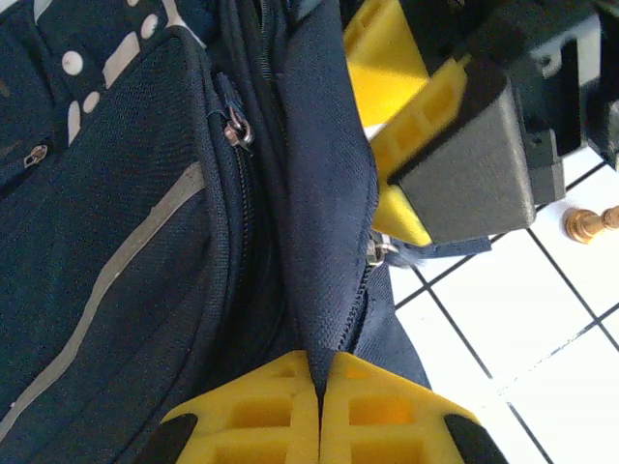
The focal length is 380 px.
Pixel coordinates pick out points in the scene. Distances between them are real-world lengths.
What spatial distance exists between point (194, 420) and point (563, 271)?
13.49 inches

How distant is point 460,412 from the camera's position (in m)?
0.065

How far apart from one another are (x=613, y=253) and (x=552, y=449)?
0.166 metres

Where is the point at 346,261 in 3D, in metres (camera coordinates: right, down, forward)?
(0.008, 0.005, 0.077)

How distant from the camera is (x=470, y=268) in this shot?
316 millimetres

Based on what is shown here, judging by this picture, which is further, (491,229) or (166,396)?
(491,229)

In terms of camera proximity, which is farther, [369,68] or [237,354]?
[369,68]

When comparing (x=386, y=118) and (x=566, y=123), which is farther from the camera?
(x=386, y=118)

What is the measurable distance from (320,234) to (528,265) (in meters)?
0.301

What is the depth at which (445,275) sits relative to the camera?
0.315 metres

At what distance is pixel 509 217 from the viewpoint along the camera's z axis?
0.119 metres

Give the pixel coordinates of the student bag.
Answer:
(117, 222)

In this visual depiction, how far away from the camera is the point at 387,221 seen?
0.413ft

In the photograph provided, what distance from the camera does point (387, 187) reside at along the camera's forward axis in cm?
11.3

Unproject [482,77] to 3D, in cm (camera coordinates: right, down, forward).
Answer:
(4.4, -4.0, 9.6)

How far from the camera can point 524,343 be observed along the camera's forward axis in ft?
1.006

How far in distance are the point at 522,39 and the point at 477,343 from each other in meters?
0.268

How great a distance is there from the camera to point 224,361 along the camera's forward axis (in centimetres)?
9.5
